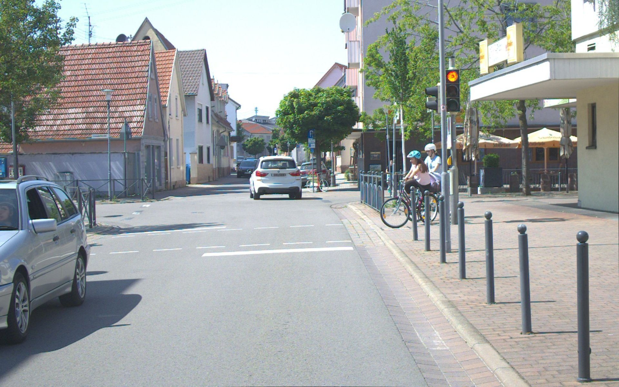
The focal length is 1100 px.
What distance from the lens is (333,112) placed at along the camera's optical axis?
52244 mm

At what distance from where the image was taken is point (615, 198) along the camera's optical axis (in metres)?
23.7

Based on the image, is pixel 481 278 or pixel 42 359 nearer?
pixel 42 359

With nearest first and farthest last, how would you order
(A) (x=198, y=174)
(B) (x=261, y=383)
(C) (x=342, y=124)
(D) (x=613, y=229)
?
1. (B) (x=261, y=383)
2. (D) (x=613, y=229)
3. (C) (x=342, y=124)
4. (A) (x=198, y=174)

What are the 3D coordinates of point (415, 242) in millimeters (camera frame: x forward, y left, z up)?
(18180, -1784, -858)

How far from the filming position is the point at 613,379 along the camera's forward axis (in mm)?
7444

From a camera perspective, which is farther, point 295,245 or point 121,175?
point 121,175

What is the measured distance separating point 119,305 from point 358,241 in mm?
7726

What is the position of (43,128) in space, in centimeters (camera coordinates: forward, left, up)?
(4801, 1147, 263)

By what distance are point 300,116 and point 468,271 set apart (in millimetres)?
39959

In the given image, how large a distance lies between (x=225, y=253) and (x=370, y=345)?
870 centimetres

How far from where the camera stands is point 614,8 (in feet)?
75.7

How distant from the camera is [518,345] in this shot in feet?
29.2

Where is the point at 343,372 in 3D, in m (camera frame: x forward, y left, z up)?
(8.02, -0.26, -1.32)

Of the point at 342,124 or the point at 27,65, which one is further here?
the point at 342,124

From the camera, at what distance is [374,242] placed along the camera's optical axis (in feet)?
62.2

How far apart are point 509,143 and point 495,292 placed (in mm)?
37716

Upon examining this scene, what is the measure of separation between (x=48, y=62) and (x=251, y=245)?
9.05 metres

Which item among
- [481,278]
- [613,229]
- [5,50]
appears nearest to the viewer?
[481,278]

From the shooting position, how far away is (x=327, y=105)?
52470mm

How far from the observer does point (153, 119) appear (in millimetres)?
53039

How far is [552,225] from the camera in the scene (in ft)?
65.0

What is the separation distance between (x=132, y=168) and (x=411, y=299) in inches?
1484
